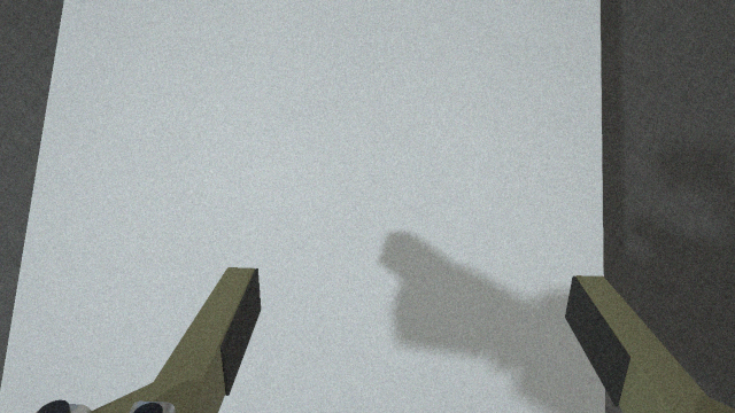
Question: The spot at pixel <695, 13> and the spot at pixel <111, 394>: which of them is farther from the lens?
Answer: the spot at pixel <695, 13>

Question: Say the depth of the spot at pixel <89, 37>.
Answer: around 0.205 m

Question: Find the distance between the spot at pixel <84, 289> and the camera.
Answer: around 0.192 m

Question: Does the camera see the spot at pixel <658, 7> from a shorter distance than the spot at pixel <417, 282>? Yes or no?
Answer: no

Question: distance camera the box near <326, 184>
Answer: around 0.214 m

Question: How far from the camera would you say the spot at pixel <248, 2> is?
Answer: around 0.219 m

